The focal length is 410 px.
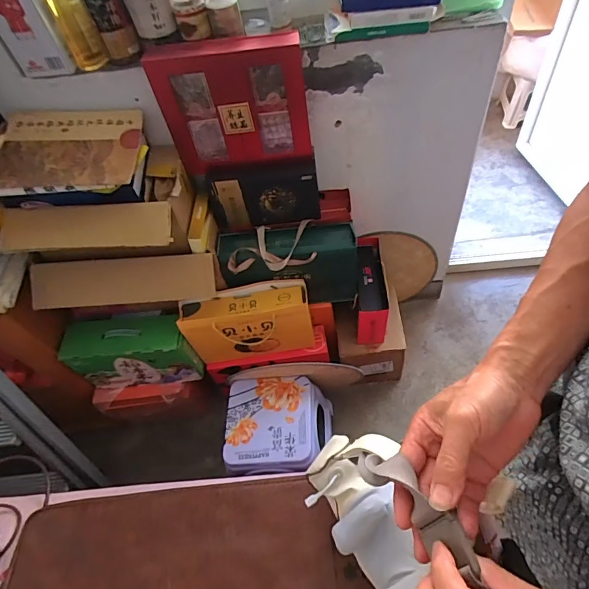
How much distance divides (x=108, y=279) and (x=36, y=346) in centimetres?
27.9

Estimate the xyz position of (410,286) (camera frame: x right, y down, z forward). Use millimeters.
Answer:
(453, -33, 1549)

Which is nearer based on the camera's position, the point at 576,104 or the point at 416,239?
the point at 416,239

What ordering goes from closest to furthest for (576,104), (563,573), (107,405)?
1. (563,573)
2. (107,405)
3. (576,104)

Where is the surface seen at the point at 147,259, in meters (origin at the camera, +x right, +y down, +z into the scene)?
(-0.358, -0.087, 1.031)

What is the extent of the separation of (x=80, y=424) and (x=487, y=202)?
6.530 feet

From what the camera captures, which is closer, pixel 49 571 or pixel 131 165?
pixel 49 571

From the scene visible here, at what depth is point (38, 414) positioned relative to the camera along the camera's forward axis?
1069 mm

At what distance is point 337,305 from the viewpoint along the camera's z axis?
4.183 ft

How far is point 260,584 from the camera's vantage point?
0.686 metres

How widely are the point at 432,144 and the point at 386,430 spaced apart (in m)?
0.910

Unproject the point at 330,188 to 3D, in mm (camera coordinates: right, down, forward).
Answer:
(106, -310, 1174)

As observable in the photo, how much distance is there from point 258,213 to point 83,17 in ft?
1.794

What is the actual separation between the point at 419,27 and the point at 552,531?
0.892 metres

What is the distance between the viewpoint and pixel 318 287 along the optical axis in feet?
3.898

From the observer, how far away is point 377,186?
118.4 cm

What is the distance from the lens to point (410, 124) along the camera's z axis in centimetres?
101.7

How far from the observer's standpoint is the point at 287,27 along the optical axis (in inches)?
35.26

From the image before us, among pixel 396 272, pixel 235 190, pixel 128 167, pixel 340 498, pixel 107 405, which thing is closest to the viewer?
pixel 340 498

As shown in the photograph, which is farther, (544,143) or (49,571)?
(544,143)

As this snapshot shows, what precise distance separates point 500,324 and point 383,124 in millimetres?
964

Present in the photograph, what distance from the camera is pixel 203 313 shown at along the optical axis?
111.2 cm

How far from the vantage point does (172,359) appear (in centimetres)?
119.1
